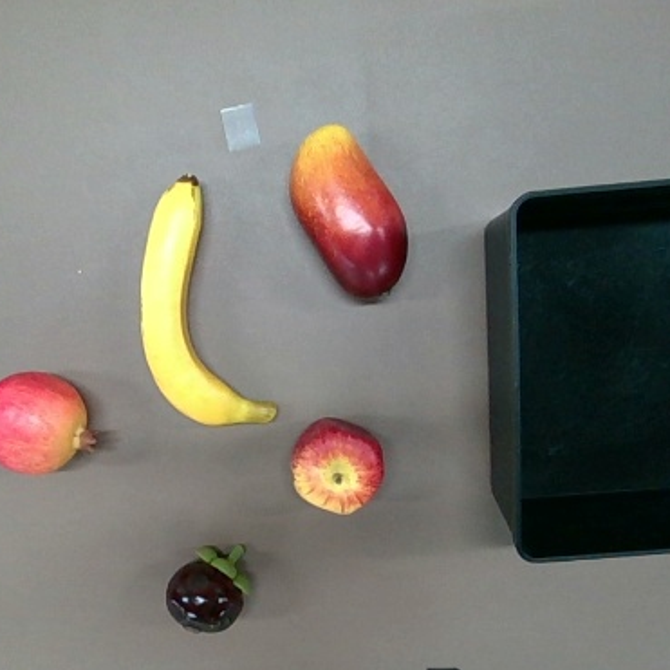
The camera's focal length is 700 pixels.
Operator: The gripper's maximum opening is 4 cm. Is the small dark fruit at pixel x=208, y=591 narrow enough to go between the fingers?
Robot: no
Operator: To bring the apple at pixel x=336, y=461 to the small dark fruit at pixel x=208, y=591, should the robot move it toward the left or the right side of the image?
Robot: left
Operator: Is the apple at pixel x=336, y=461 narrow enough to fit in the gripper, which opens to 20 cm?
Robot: yes
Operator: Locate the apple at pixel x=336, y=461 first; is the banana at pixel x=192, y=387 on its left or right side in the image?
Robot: left
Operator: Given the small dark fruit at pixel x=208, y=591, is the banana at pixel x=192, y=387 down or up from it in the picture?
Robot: up
